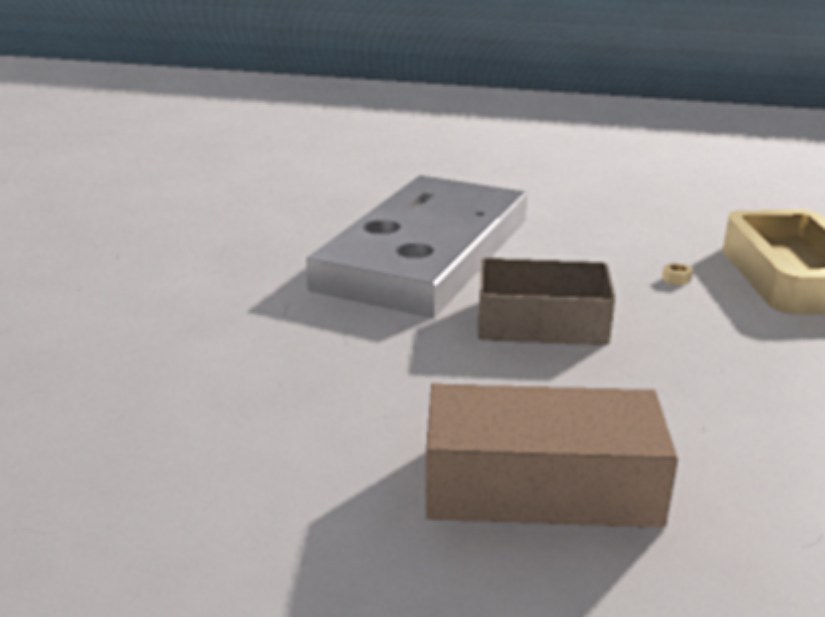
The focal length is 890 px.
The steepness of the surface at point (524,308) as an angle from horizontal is 89°.
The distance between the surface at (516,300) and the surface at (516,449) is 6 inches.
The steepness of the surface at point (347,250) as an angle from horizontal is 0°.
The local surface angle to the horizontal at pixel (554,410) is 0°.
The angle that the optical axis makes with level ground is 28°.
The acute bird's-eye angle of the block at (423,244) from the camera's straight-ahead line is 25°.
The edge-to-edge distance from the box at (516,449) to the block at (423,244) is 5 inches.
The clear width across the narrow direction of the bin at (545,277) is 2 inches.
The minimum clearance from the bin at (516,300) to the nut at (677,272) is 2 inches.
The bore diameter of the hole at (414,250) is 1 inch.
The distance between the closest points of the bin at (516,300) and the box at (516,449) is 4 inches.
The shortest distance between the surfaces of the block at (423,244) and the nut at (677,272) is 4 inches.
